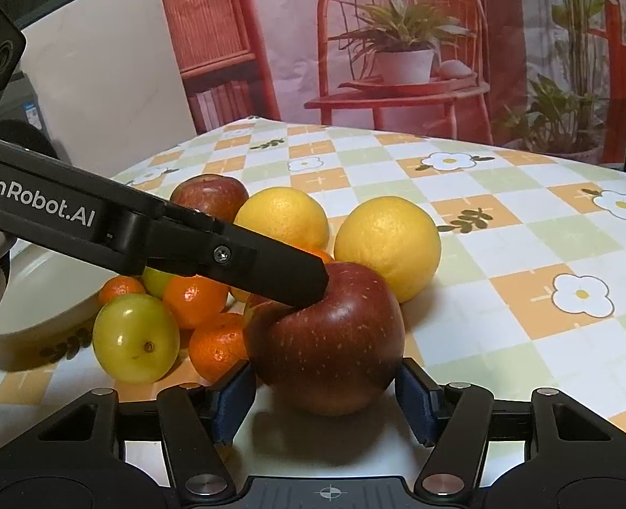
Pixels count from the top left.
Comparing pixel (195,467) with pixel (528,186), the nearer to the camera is pixel (195,467).
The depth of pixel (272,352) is 12.4 cm.
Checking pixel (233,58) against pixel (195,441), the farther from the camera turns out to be pixel (233,58).
